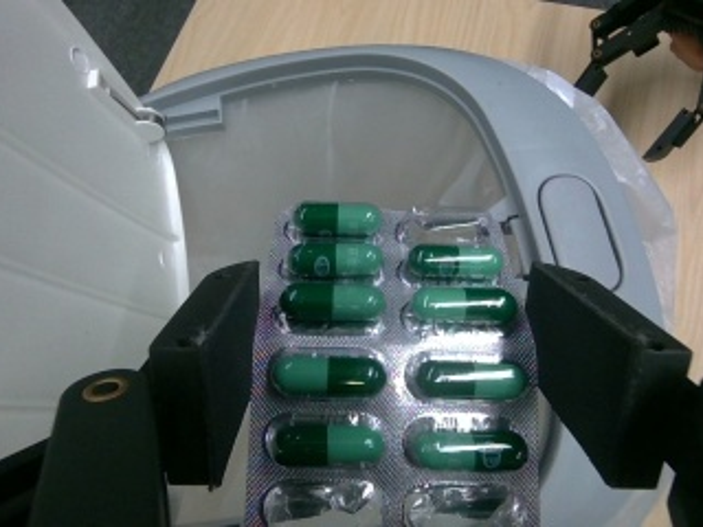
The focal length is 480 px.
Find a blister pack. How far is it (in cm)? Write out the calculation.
Pixel: (394, 435)
Opposite edges: (255, 362), (534, 366)
Apparent size = sqrt((534 - 255)**2 + (366 - 362)**2) = 279 px
True size ~ 4.8 cm
Distance from the camera = focal length * true size / apparent size = 480 * 4.8 / 279 = 8.3 cm
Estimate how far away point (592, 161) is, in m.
0.163
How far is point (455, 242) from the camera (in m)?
0.099
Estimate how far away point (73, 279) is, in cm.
13.5
